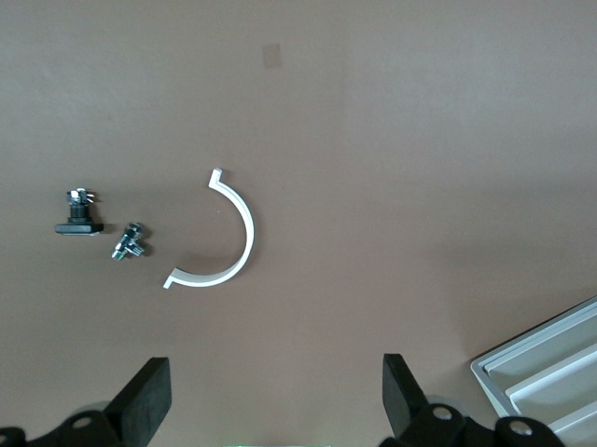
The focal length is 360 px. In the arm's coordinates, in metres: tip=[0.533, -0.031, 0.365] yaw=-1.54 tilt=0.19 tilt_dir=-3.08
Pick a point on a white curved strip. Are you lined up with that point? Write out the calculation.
White curved strip: pixel (179, 277)
Spot straight below the gripper: (291, 200)
Error right in the image ~ -0.172 m
Error up in the image ~ -0.111 m
Image right, in the arm's axes = (cos(yaw), sin(yaw)) = (cos(-1.54), sin(-1.54)) = (0.031, -1.000)
Image up, in the arm's axes = (-sin(yaw), cos(yaw)) = (1.000, 0.031)
Move = error right * image right + error up * image up = -0.172 * (0.031, -1.000) + (-0.111) * (1.000, 0.031) = (-0.116, 0.169) m
Goal = tip + move = (0.533, -0.031) + (-0.116, 0.169) = (0.417, 0.138) m
Distance to move = sqrt((-0.116)**2 + 0.169**2) = 0.205 m
Lined up (within 0.02 m)? 0.205 >= 0.02, so no
